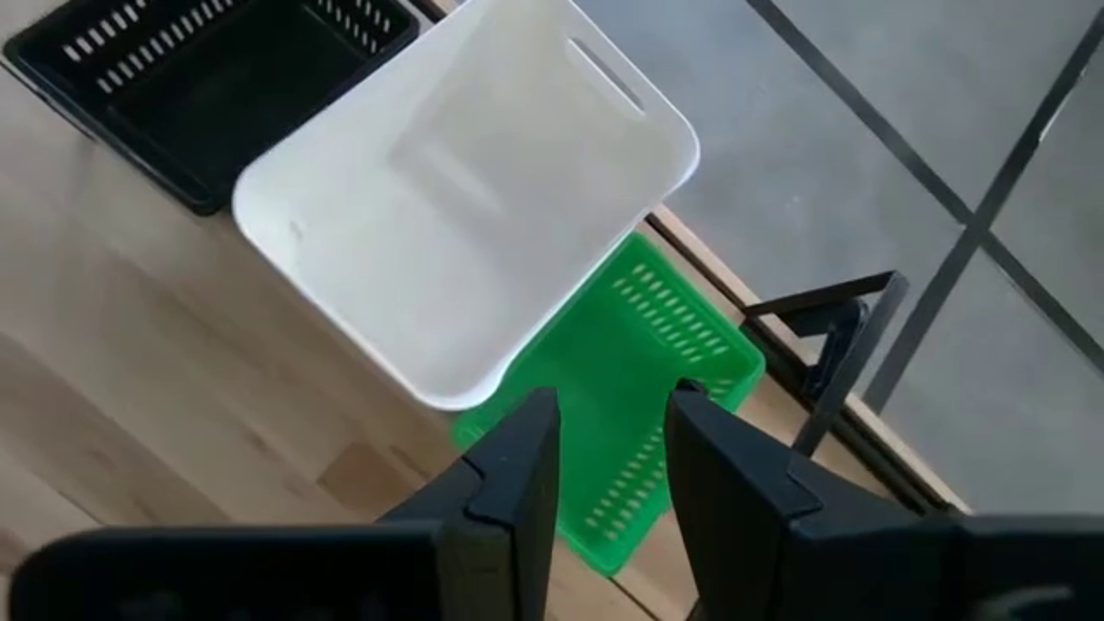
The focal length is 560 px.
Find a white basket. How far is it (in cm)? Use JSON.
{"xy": [442, 204], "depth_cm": 33.9}
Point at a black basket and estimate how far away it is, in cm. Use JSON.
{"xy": [185, 78], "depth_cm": 34.9}
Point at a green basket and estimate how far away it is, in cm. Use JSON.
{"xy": [639, 335], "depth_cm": 37.0}
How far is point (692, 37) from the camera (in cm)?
157.7
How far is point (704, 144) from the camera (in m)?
1.52
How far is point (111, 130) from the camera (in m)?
0.27
